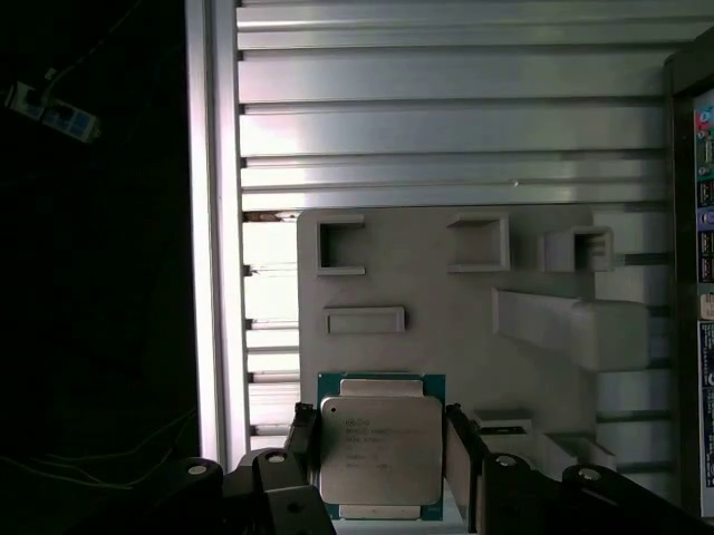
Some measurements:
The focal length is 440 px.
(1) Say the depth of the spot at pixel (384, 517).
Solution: ~6.0 inches.
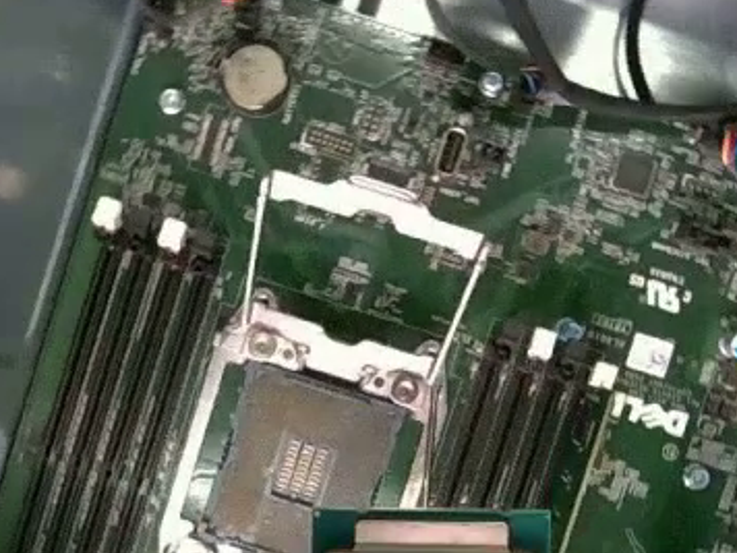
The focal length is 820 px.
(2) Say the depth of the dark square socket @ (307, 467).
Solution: ~10.1 inches.
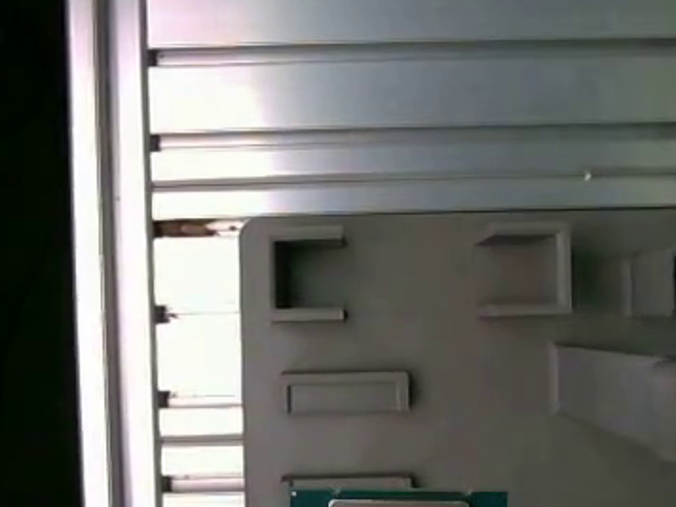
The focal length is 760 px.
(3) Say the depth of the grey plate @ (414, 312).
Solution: ~13.4 inches.
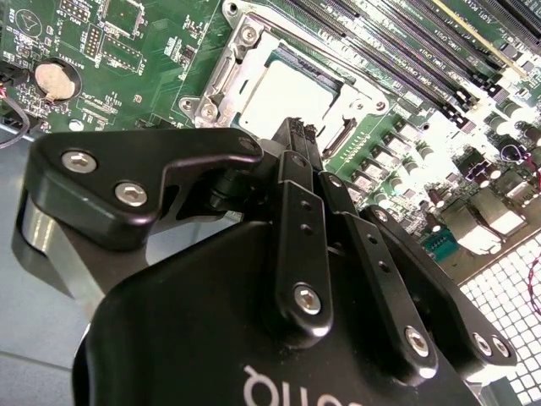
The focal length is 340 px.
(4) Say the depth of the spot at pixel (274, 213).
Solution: ~3.9 inches.
